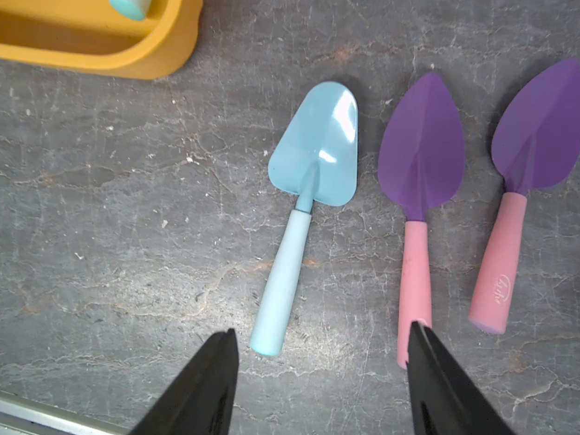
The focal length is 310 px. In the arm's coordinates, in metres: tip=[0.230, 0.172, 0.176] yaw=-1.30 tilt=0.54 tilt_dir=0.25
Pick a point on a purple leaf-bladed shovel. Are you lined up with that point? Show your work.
Purple leaf-bladed shovel: pixel (541, 128)
Where the gripper would land: (315, 261)
Error right in the picture: about 0.188 m
Error up in the picture: about 0.106 m
Picture right, in the arm's axes = (cos(yaw), sin(yaw)) = (cos(-1.30), sin(-1.30)) = (0.267, -0.964)
Picture up, in the arm's axes = (-sin(yaw), cos(yaw)) = (0.964, 0.267)
Move = error right * picture right + error up * picture up = 0.188 * (0.267, -0.964) + 0.106 * (0.964, 0.267) = (0.152, -0.153) m
Goal = tip + move = (0.230, 0.172) + (0.152, -0.153) = (0.382, 0.019) m
Distance to move = sqrt(0.152^2 + (-0.153)^2) = 0.216 m
Lined up (within 0.02 m)? 0.216 >= 0.02, so no
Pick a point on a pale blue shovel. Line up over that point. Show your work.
Pale blue shovel: pixel (312, 167)
Where the gripper would land: (315, 261)
Error right in the picture: about -0.004 m
Error up in the picture: about 0.073 m
Picture right, in the arm's axes = (cos(yaw), sin(yaw)) = (cos(-1.30), sin(-1.30)) = (0.267, -0.964)
Picture up, in the arm's axes = (-sin(yaw), cos(yaw)) = (0.964, 0.267)
Move = error right * picture right + error up * picture up = -0.004 * (0.267, -0.964) + 0.073 * (0.964, 0.267) = (0.069, 0.023) m
Goal = tip + move = (0.230, 0.172) + (0.069, 0.023) = (0.299, 0.195) m
Distance to move = sqrt(0.069^2 + 0.023^2) = 0.073 m
Lined up before moving (within 0.02 m)? 0.073 >= 0.02, so no
